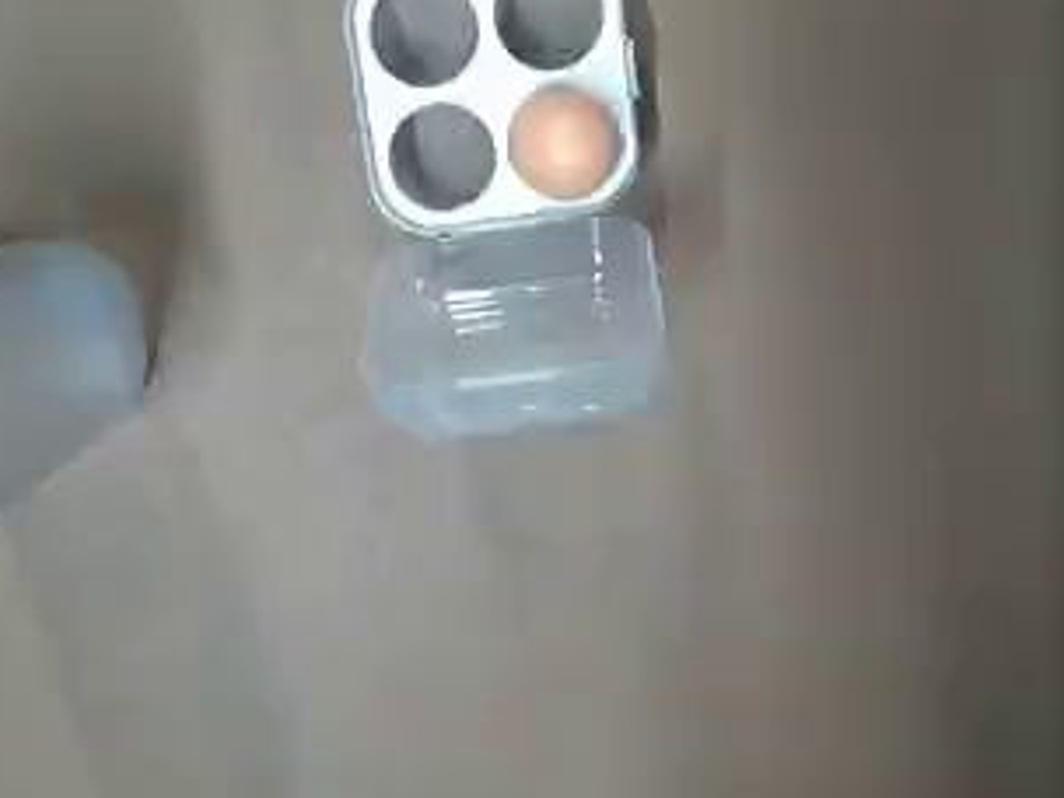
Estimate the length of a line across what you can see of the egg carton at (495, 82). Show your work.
Physical size ≈ 10.4 cm
Edge pixels: (358, 104), (635, 60)
Size in the image = √((635 − 358)² + (104 − 60)²) = 280 px
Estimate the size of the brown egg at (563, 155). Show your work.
Physical size ≈ 3.9 cm
Edge pixels: (563, 89), (563, 197)
Size in the image = 197 − 89 = 108 px
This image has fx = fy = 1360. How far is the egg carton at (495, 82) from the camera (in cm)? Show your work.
Distance from the camera = focal length × physical size ÷ size in the image = 1360 × 10.4 ÷ 280 = 50.5 cm
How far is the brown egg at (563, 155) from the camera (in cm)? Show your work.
Distance from the camera = focal length × physical size ÷ size in the image = 1360 × 3.9 ÷ 108 = 49.1 cm
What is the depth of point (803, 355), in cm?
55.7
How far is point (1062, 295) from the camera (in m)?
0.548
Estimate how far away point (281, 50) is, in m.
0.534
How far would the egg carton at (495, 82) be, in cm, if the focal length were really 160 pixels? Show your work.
Distance from the camera = focal length × physical size ÷ size in the image = 160 × 10.4 ÷ 280 = 5.9 cm
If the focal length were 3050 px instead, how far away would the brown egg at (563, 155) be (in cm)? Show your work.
Distance from the camera = focal length × physical size ÷ size in the image = 3050 × 3.9 ÷ 108 = 110.1 cm
